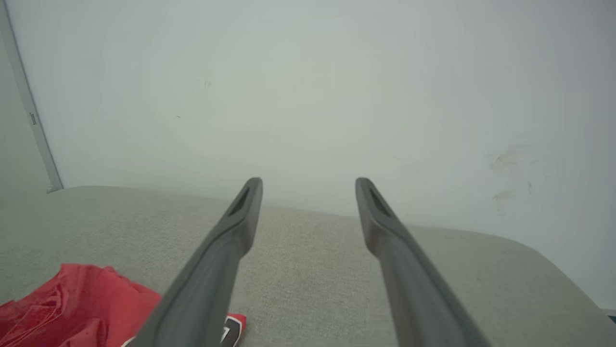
Measured from the camera, the spot at pixel (532, 270) is 13.5 inches away.
Between the spot at pixel (97, 133) and the spot at pixel (426, 86), the one that comes first in depth is the spot at pixel (426, 86).
The estimated depth of the spot at pixel (430, 34) from the camera is 18.8 inches.
The distance of the spot at pixel (298, 163) from the spot at pixel (430, 34) is about 16.3 inches.
